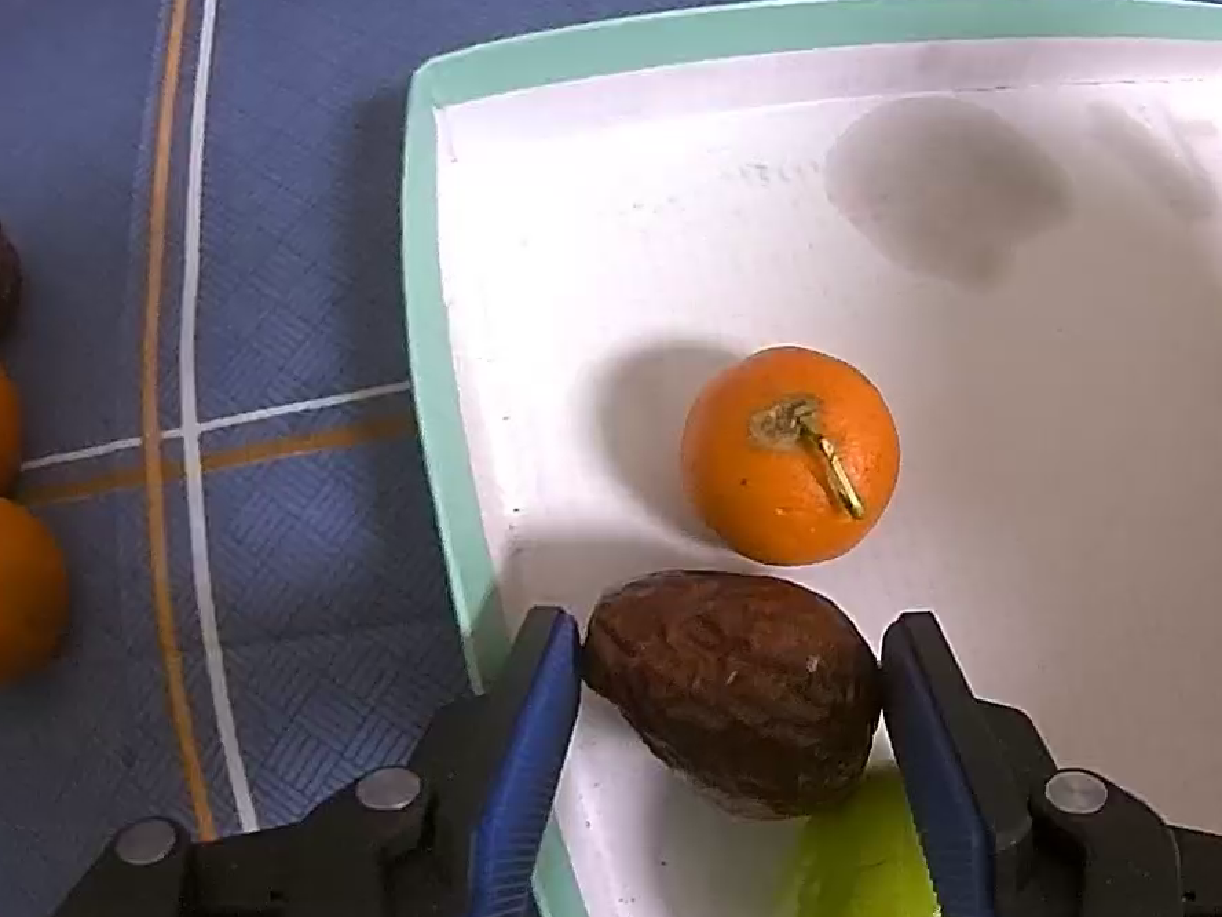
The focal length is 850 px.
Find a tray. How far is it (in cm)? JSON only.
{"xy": [434, 320], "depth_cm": 13.2}
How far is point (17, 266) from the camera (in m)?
0.145
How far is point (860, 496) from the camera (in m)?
0.128
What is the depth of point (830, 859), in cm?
10.8
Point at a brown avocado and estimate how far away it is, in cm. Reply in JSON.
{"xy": [736, 684], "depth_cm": 10.8}
